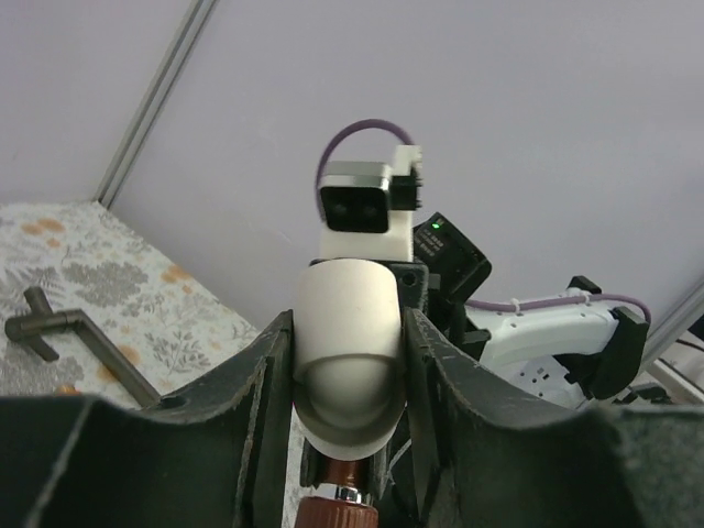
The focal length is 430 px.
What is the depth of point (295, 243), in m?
0.85
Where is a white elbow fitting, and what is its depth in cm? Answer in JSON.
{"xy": [348, 362], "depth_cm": 11.9}
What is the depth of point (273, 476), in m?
0.09
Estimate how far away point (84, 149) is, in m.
0.78
